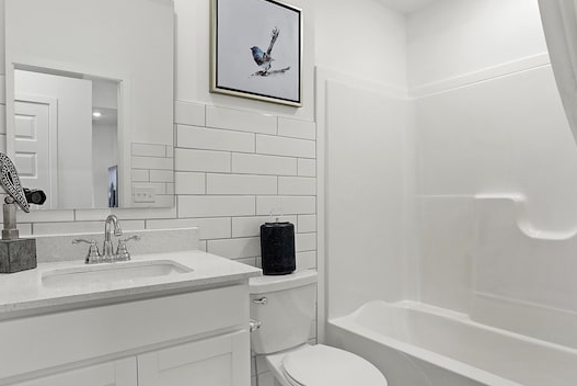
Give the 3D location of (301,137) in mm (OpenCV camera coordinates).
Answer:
(72, -307, 2144)

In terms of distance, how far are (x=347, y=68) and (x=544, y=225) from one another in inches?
54.8

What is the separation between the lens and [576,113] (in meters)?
1.12

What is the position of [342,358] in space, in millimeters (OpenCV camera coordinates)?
(232, 713, 1678)

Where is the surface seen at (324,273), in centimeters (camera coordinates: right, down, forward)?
(21, 46, 222)

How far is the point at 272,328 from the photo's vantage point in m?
1.73

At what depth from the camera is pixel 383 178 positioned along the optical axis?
253 centimetres

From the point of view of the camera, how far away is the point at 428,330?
7.90 feet

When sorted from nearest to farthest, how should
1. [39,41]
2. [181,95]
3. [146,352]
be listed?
[146,352], [39,41], [181,95]

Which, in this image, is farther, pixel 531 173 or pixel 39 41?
pixel 531 173

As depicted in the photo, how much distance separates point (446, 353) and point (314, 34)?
2.02 meters

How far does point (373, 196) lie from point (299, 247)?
65 centimetres

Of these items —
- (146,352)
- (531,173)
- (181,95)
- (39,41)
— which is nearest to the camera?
(146,352)

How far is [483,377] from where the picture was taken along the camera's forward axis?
1549mm

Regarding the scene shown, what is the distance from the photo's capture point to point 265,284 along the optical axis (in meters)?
1.70

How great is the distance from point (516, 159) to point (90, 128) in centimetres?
212

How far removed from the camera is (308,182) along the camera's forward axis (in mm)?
2171

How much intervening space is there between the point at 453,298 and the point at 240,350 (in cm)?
166

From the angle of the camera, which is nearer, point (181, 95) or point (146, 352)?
point (146, 352)

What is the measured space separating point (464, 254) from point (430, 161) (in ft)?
2.06

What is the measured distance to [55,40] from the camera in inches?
56.4

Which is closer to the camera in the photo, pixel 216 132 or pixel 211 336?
pixel 211 336

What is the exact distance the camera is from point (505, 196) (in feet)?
7.09
